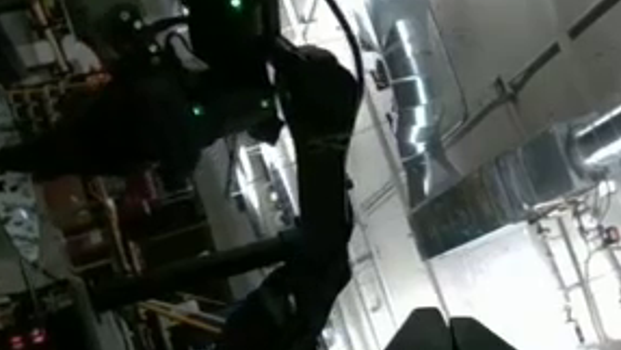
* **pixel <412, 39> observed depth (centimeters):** 270
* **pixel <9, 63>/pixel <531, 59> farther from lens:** pixel <9, 63>
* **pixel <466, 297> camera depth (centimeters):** 297
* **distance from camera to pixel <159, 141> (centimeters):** 50
